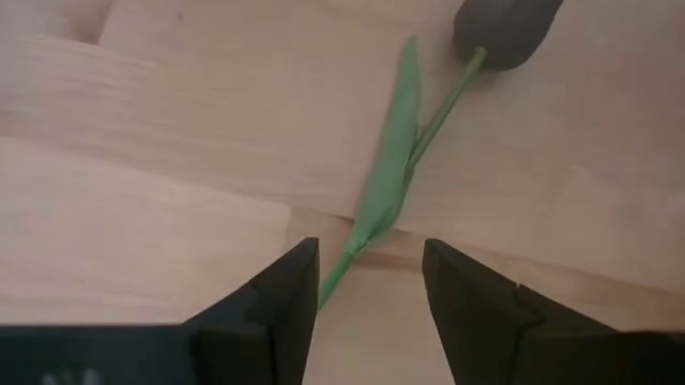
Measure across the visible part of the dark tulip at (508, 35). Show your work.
Real span ~ 3.6 cm
Edges: (453, 35), (545, 35)
Apparent span = 545 - 453 = 92 px
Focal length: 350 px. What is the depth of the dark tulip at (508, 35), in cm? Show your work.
Depth = focal length * real span / apparent span = 350 * 3.6 / 92 = 13.7 cm
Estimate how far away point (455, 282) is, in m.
0.077
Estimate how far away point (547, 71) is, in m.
0.164
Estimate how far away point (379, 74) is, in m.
0.156
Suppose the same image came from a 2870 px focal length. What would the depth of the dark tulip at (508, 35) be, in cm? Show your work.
Depth = focal length * real span / apparent span = 2870 * 3.6 / 92 = 112.3 cm
